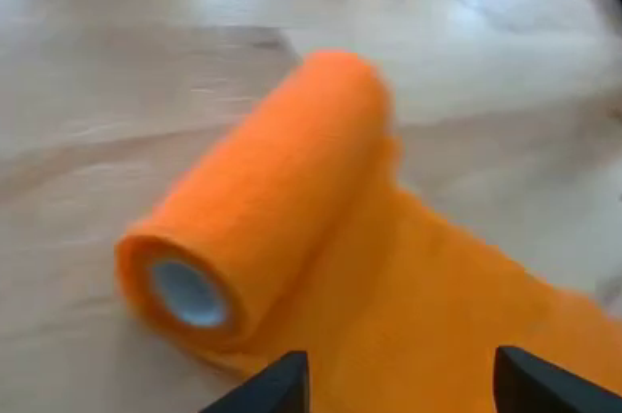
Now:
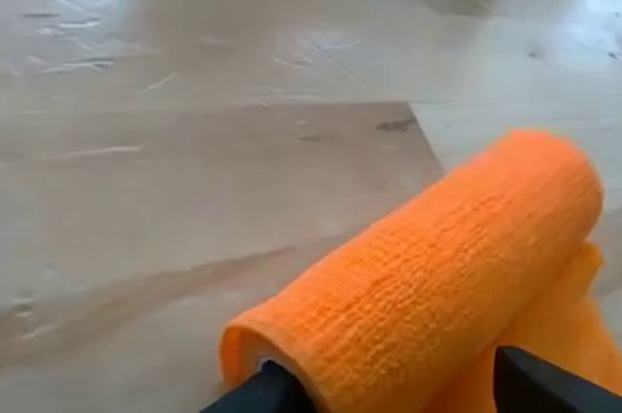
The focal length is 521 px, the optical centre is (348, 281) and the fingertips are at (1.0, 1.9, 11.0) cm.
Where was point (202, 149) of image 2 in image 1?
[102, 54]
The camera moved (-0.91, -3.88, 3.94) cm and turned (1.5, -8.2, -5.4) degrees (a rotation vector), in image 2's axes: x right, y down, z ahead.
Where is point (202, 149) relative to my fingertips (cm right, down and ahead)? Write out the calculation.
In image 1: (102, 54)
Lens distortion: small
Corrected for the turn = (102, 54) rotated by (-1.5, 8.2, 5.4) degrees = (210, 64)
Parallax in y = 64 - 149 = -85 px
Pixels from centre = 64 - 281 = -217 px
Depth = (focal length · move down - pixels from centre · move ahead) / parallax = (521 · (-3.88) - (-217) · 3.94) / (-85) = (-2021.48 - (-854.98)) / (-85) = -1166.5 / (-85) = 13.7 cm
Right of the camera = (x - centre x) · depth / focal length = (202 - 348) · 13.7 / 521 = -3.8 cm
Down from the camera = (y - centre y) · depth / focal length = (149 - 281) · 13.7 / 521 = -3.5 cm
Offset = (right, down, depth) - fingertips = (-3.8, -3.5, 13.7) - (1.0, 1.9, 11.0) = (-4.8, -5.4, 2.7) cm
Would the fingertips close on that exact spot? no
